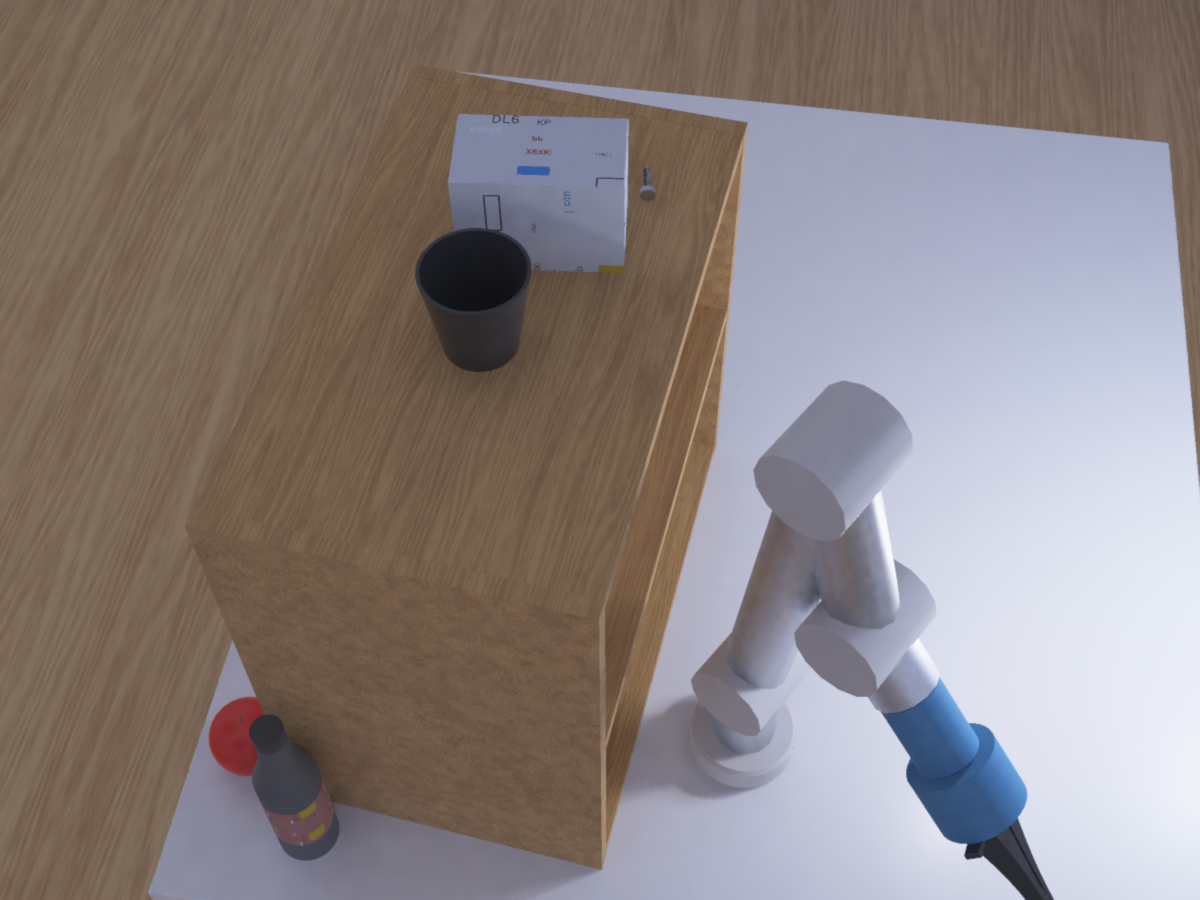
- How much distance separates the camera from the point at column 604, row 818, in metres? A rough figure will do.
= 1.4
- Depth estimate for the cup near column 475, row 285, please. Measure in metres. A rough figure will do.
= 1.2
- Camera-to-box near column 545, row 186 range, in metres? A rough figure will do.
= 1.2
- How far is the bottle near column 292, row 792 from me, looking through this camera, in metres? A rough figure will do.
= 1.4
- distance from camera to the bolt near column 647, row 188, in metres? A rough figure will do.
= 1.3
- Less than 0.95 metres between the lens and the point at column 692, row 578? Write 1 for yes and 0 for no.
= 0
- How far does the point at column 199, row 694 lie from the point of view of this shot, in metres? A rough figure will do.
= 2.5
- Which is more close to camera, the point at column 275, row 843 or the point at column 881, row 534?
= point at column 881, row 534
